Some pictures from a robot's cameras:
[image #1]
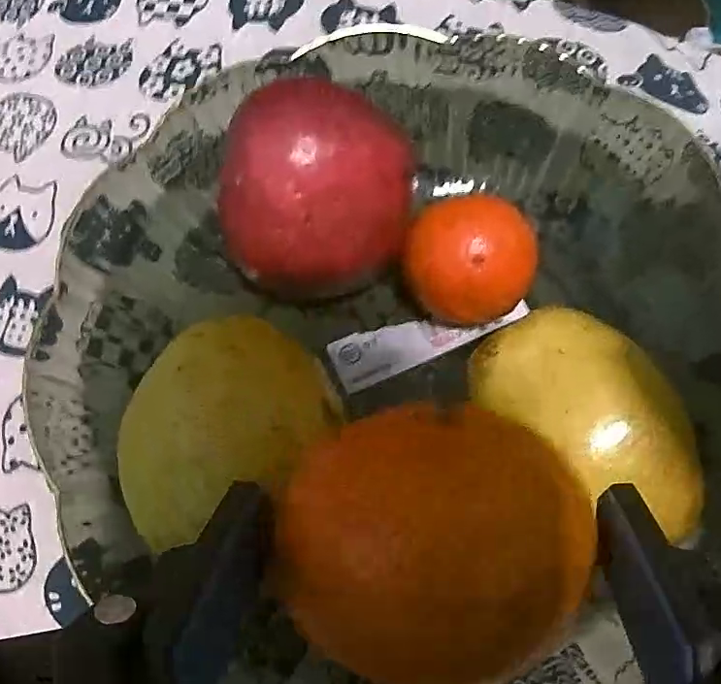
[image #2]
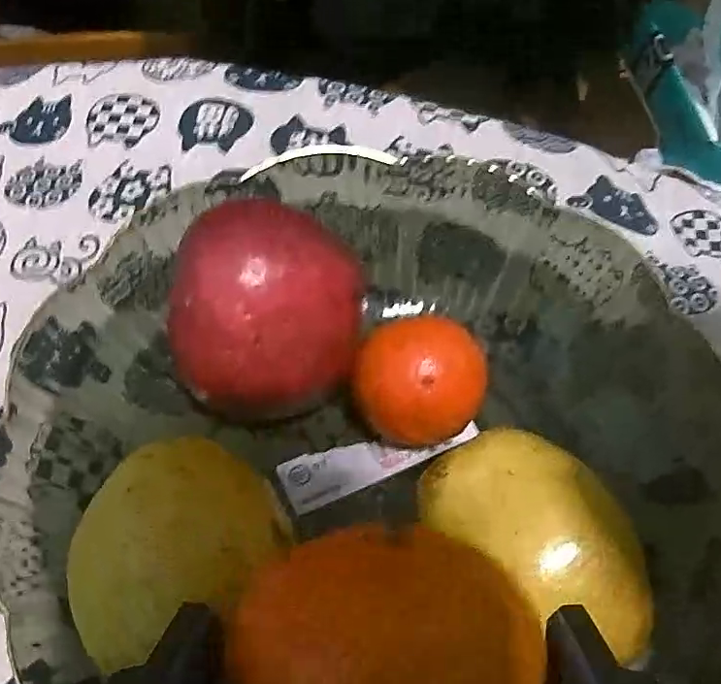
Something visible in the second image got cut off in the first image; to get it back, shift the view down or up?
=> up
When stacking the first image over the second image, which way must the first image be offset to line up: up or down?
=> down
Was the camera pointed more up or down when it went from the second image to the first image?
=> down
